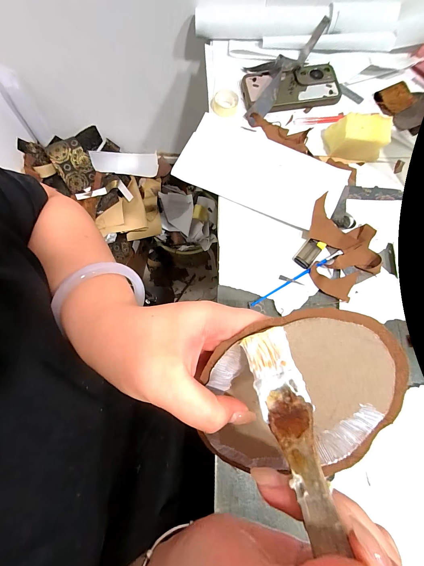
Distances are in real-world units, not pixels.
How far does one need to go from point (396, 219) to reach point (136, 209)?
2.029 ft

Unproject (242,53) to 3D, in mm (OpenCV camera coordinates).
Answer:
(54, -415, 445)

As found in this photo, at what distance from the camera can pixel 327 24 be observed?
0.42 metres

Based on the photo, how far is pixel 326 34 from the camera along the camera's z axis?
1.403 ft

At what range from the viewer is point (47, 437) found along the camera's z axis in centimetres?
17.5

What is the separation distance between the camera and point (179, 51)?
1.662ft

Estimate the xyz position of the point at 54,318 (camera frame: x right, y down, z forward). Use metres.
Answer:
(-0.128, 0.028, 0.198)

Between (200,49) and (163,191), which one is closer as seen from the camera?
(200,49)

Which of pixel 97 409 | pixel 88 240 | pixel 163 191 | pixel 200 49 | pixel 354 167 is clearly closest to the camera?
pixel 97 409

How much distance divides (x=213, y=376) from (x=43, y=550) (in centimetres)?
14.9

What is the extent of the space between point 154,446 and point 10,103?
0.82m

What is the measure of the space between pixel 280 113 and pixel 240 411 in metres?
0.46

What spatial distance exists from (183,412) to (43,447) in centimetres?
11.0

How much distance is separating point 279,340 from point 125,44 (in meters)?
0.46

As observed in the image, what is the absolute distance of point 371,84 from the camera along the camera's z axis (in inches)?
17.63

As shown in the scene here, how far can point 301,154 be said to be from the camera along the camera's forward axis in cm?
38.1

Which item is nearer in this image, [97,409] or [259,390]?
[259,390]

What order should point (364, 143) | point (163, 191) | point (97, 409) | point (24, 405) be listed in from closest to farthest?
point (24, 405), point (97, 409), point (364, 143), point (163, 191)

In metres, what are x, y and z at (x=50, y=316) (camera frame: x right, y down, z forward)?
(-0.129, 0.027, 0.196)

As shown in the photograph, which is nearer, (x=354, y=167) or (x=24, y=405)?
(x=24, y=405)

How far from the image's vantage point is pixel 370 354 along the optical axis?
13.6 centimetres

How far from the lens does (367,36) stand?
42.9 centimetres

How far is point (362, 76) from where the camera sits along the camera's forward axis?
44.0cm
